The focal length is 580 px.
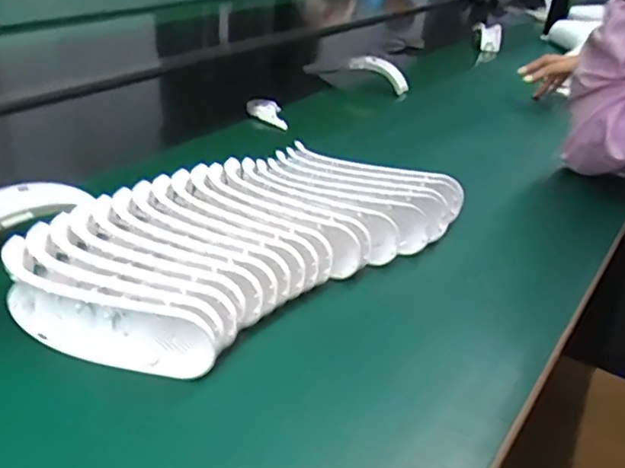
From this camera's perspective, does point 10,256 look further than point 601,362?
No

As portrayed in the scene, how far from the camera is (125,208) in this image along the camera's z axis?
1.668ft

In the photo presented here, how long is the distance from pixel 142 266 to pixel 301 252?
0.127 m

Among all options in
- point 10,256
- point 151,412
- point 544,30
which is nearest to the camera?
point 151,412

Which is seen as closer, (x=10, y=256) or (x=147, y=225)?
(x=10, y=256)

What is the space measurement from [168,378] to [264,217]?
17.0 cm

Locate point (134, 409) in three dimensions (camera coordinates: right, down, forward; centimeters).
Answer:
(-11.9, 11.8, 38.4)

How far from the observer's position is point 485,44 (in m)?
1.285

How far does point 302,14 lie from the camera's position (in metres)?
2.591

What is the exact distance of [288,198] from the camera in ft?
1.788

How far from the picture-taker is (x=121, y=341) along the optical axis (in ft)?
1.371

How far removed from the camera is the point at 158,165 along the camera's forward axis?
1401mm

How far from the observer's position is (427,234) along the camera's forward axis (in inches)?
22.21

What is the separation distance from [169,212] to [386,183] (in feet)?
0.709

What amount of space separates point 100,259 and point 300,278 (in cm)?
15.8

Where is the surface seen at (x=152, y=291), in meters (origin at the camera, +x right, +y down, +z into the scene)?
(-0.115, 0.042, 0.412)

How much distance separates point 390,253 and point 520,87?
555mm

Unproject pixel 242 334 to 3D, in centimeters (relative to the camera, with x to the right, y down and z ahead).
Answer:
(-5.6, 8.0, 46.0)

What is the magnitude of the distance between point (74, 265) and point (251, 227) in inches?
5.72

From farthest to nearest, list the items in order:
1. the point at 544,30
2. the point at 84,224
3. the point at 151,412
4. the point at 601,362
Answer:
the point at 544,30 → the point at 601,362 → the point at 84,224 → the point at 151,412

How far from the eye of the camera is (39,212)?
51.7 centimetres

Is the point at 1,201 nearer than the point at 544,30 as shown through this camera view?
Yes

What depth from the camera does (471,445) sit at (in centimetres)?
38.3
